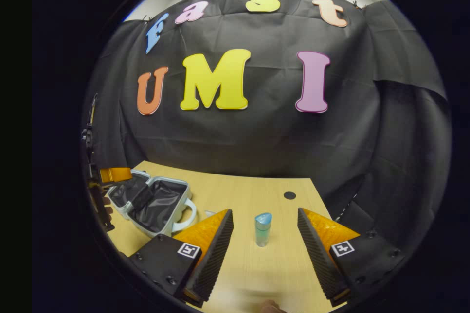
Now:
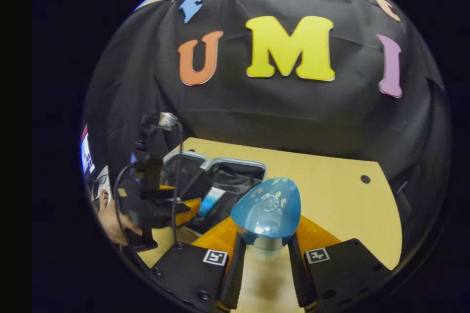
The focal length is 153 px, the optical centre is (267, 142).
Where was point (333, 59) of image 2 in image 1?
[247, 88]
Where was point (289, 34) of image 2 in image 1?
[212, 70]
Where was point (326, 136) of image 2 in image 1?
[249, 158]
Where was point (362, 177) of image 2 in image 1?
[286, 193]
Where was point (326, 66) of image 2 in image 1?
[240, 96]
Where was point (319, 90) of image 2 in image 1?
[235, 117]
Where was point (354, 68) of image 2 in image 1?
[267, 92]
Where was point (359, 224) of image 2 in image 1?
[272, 238]
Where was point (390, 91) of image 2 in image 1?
[310, 107]
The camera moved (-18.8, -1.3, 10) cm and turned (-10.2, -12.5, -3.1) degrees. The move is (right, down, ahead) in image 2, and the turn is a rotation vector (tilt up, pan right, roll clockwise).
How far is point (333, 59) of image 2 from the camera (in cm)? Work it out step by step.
Match in image 1: (247, 88)
Lens distortion: too large to triangulate
Estimated depth ≈ 46.6 cm
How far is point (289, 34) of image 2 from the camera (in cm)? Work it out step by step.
Match in image 1: (212, 70)
Lens distortion: too large to triangulate
Estimated depth ≈ 46.0 cm
